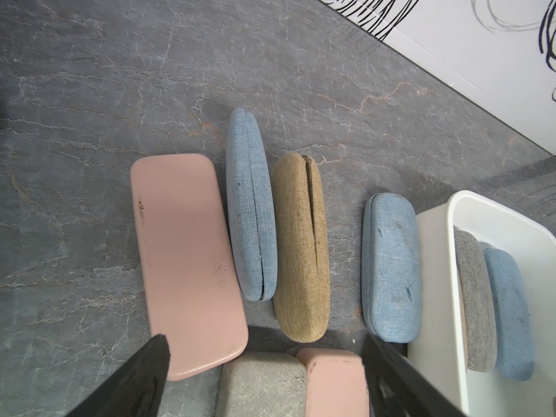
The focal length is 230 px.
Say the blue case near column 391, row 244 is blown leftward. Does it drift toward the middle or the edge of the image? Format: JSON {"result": "the middle"}
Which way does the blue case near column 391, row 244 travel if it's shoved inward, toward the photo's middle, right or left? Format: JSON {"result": "left"}
